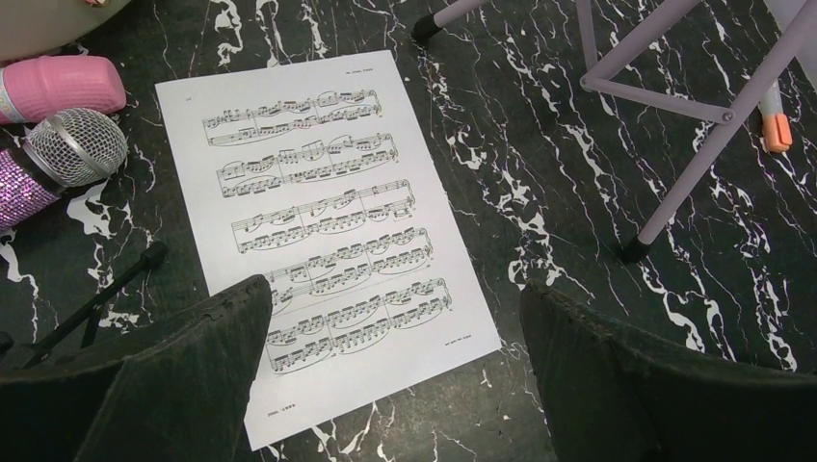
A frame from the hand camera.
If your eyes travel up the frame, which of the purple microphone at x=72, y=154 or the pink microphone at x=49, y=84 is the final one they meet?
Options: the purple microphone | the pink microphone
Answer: the pink microphone
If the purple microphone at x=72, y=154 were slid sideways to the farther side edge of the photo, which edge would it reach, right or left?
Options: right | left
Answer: right
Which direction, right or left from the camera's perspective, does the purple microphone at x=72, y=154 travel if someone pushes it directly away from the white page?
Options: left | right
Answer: left
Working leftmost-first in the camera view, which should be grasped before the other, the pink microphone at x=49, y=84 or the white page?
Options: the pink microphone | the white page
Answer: the pink microphone
